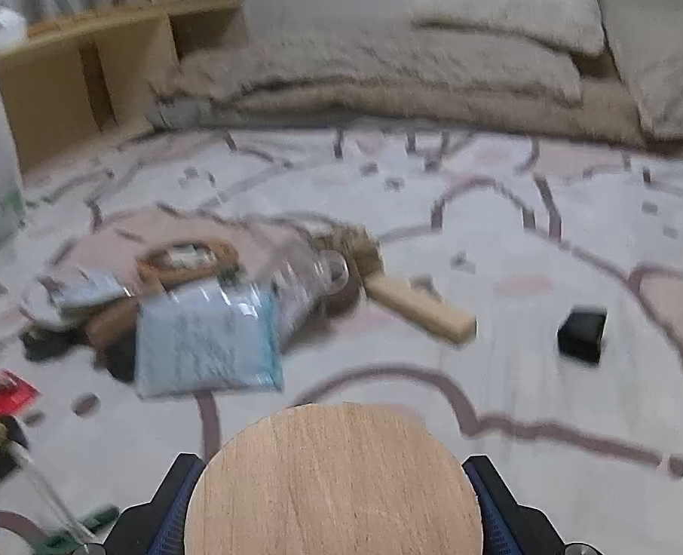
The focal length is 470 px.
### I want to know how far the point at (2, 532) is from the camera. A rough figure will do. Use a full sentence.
By my estimate, the point at (2, 532) is 7 inches from the camera.

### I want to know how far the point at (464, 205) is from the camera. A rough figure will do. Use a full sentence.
By my estimate, the point at (464, 205) is 18 inches from the camera.

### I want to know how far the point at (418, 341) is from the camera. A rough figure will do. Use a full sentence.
By my estimate, the point at (418, 341) is 11 inches from the camera.

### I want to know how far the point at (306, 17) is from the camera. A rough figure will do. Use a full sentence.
By my estimate, the point at (306, 17) is 45 inches from the camera.

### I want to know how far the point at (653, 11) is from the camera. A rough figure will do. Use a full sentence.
By my estimate, the point at (653, 11) is 28 inches from the camera.

